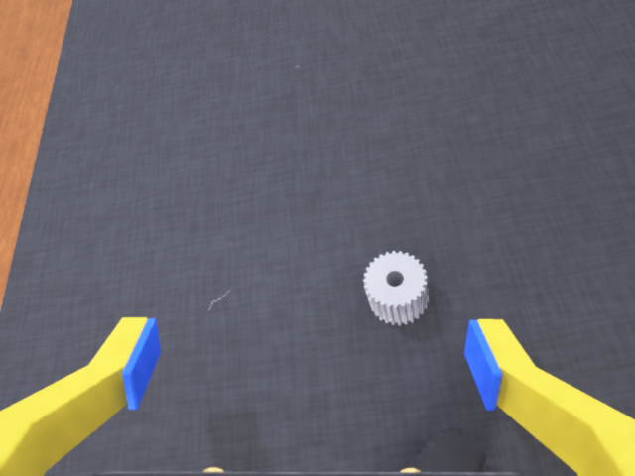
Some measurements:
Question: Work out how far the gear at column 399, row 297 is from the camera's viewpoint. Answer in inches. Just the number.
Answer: 6.8

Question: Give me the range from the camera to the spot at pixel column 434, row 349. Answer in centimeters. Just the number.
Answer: 17.8

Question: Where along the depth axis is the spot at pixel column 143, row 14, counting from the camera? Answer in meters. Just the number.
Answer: 0.307

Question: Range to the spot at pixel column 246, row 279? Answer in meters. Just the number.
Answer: 0.206

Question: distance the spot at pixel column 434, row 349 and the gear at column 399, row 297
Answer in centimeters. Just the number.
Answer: 2.1

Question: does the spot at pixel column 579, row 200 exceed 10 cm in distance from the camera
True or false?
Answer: true

